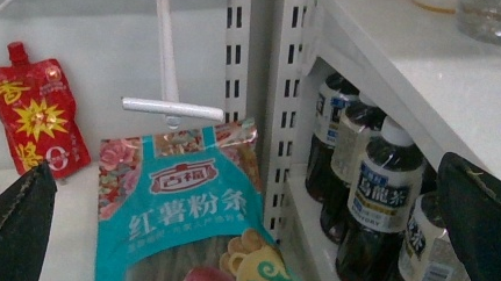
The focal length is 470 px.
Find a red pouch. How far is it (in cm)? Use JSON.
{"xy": [34, 110], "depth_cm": 54.9}
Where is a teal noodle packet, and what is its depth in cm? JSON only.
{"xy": [191, 254], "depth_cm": 42.6}
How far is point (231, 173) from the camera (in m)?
0.519
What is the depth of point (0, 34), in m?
0.513
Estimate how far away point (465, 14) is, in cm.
37.0
